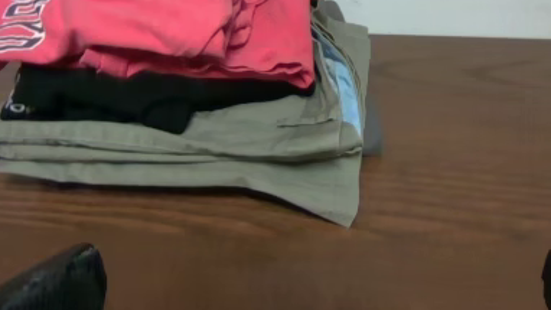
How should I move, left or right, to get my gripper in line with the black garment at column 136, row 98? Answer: left
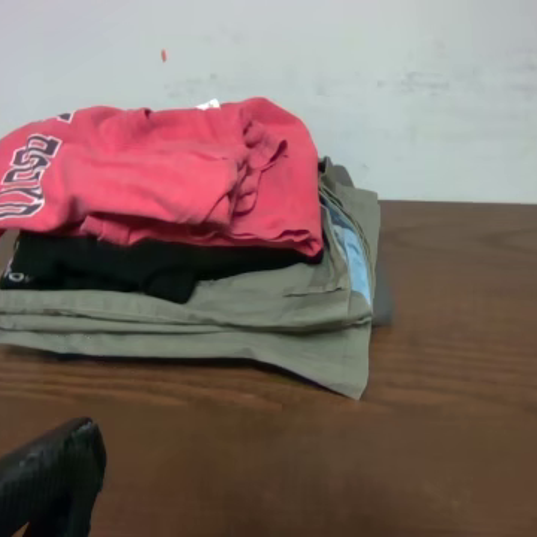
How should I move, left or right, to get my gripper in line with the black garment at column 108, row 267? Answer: left
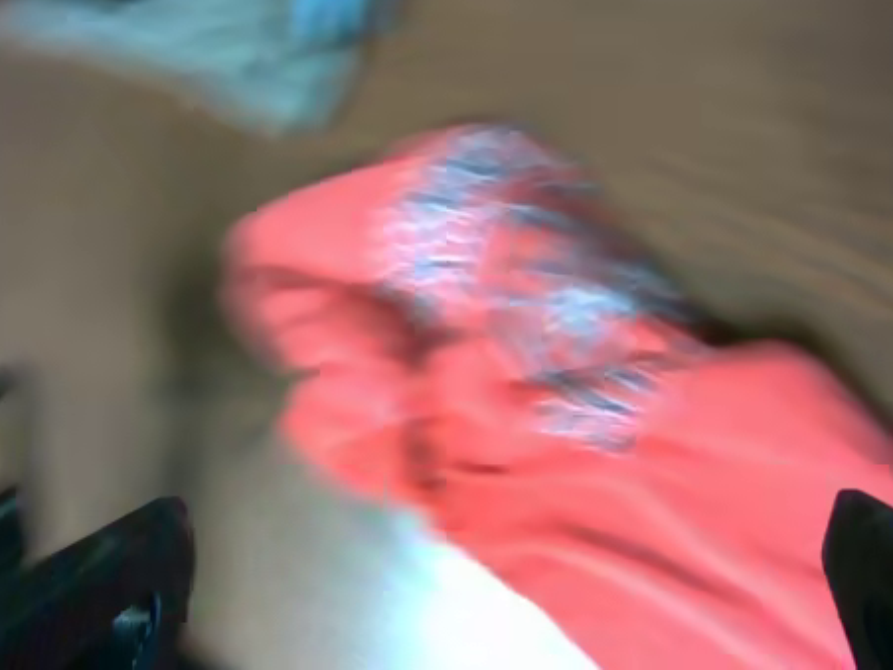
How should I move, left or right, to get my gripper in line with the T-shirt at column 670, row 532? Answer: right
